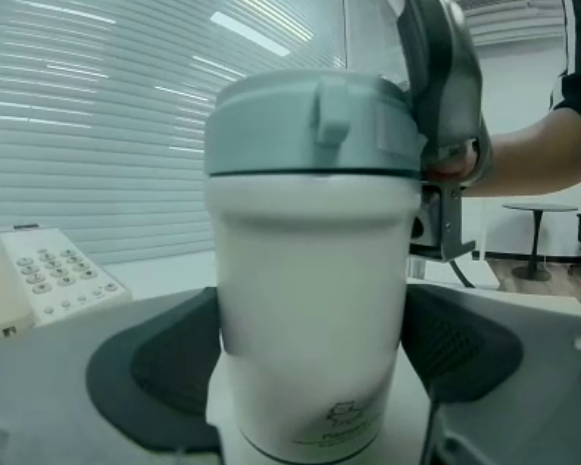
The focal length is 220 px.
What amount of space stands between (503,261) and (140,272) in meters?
3.463

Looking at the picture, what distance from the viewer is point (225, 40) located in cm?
40.4

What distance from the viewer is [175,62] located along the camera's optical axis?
0.352 meters

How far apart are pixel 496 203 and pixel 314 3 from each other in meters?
2.809

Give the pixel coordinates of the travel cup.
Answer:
[308,283]

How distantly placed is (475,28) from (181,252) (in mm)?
3464

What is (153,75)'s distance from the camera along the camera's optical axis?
33.4 cm

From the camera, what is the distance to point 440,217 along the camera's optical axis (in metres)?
0.129

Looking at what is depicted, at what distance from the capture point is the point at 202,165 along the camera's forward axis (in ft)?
1.486

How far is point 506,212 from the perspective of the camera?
1.940 m

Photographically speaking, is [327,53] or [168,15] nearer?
[168,15]

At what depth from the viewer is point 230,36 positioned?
0.407 meters

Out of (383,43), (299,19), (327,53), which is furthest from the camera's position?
(383,43)

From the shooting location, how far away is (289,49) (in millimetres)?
535

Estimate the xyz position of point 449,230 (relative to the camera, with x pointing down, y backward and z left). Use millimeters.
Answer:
(3, -132, -108)

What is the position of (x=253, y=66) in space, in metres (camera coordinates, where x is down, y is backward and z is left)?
(-0.425, -0.473, 0.105)

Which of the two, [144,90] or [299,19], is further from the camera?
[299,19]

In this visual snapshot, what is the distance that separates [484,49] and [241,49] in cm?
330.9
